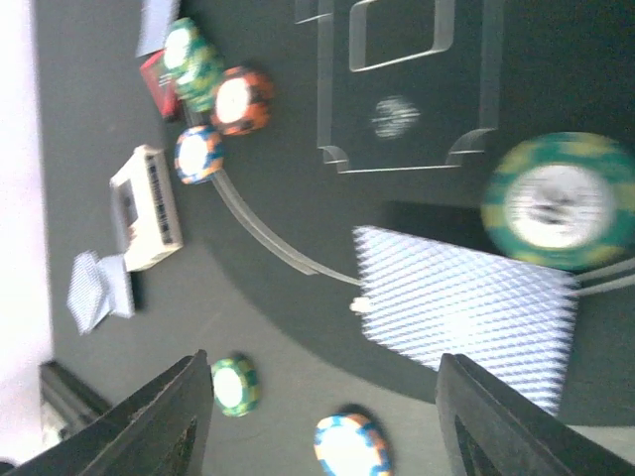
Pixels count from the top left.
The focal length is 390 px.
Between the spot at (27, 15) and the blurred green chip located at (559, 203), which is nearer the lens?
The blurred green chip located at (559, 203) sits closer.
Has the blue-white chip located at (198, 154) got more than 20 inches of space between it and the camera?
no
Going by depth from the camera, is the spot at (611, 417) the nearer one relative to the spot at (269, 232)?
yes
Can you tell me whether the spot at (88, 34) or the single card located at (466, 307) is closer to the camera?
The single card located at (466, 307), by the look of it.
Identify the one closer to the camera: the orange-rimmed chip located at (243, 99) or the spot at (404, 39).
I'd say the spot at (404, 39).
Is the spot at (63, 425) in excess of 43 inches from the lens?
no
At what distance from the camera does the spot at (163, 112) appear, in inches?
The depth is 11.9 inches.
